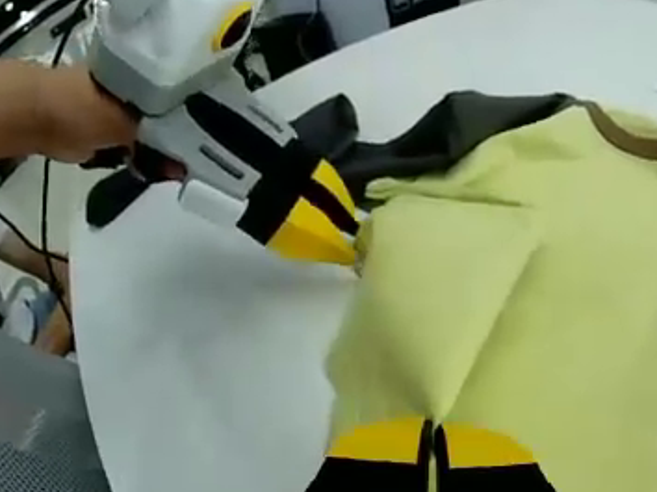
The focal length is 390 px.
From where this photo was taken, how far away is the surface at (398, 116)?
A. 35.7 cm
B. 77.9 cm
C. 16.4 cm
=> A
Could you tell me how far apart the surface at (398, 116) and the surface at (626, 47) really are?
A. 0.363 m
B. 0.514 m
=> A
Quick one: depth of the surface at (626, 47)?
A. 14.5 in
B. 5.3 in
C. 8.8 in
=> A
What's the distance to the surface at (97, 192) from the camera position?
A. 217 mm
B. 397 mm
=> B
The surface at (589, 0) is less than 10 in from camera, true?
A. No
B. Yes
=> A
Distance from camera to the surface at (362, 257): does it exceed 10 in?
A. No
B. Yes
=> A
